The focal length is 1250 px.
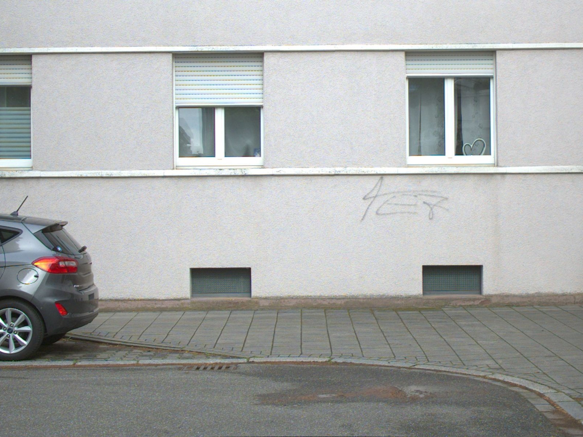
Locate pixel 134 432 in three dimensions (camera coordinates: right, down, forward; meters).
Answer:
(-1.03, 1.39, 8.18)

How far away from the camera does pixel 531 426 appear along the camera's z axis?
27.7 feet

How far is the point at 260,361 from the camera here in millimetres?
12077

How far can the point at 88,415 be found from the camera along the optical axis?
29.2 ft

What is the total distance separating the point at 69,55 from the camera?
53.3 ft

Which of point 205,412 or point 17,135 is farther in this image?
point 17,135

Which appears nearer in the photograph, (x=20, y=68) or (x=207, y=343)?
(x=207, y=343)

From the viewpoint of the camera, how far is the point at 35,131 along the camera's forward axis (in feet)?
54.3

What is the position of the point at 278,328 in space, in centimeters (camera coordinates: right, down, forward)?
(-15, 127, 1451)

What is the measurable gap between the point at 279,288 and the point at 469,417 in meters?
7.59

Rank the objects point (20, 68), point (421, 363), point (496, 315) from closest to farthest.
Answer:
point (421, 363) < point (496, 315) < point (20, 68)

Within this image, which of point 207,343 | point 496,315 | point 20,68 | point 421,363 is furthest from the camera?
point 20,68

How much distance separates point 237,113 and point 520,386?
7.37 m

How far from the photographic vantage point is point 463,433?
8.15 meters

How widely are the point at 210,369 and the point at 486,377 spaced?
270 cm

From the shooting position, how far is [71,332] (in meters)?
12.3

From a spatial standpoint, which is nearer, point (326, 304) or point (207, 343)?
point (207, 343)

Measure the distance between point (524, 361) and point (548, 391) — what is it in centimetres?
150

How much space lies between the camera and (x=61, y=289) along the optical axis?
1230 centimetres

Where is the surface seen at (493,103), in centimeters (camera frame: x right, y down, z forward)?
(272, -155, 1681)

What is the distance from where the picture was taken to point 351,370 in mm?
11278

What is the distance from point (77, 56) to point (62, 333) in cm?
507

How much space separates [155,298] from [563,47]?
20.4 feet
